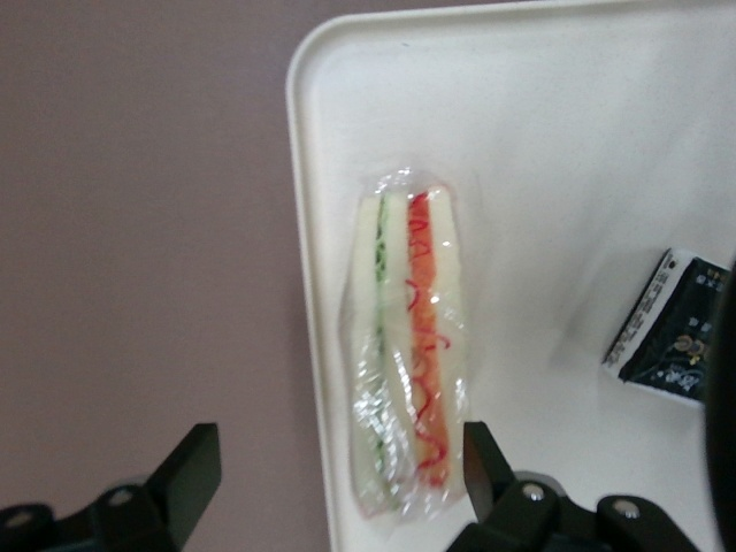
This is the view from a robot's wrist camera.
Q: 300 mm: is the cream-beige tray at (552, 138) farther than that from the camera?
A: no
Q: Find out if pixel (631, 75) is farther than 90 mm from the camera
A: yes
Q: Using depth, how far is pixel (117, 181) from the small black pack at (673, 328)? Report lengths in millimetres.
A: 305 mm
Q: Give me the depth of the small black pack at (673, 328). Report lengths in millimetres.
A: 217 mm
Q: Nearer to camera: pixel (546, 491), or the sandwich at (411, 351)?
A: pixel (546, 491)
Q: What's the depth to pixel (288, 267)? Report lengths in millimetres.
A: 254 mm
